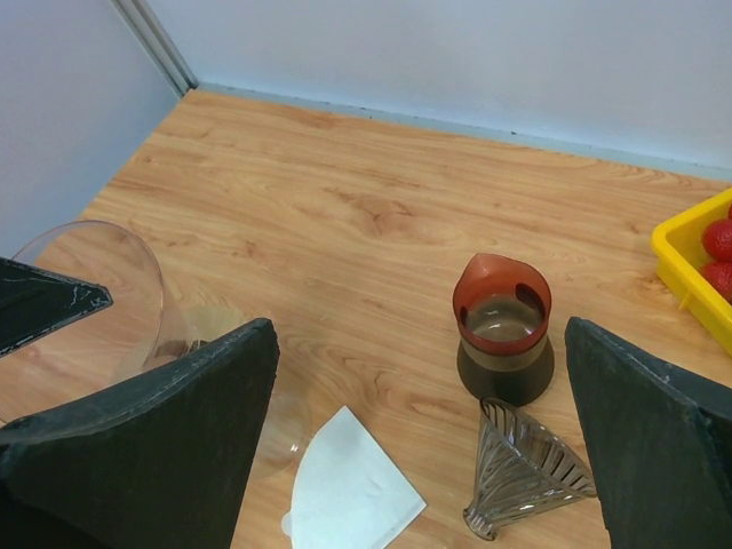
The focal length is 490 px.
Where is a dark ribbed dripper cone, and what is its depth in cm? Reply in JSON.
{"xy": [533, 477], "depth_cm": 34.0}
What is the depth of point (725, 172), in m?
0.542
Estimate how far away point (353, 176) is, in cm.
63.2
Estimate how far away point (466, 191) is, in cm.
58.9
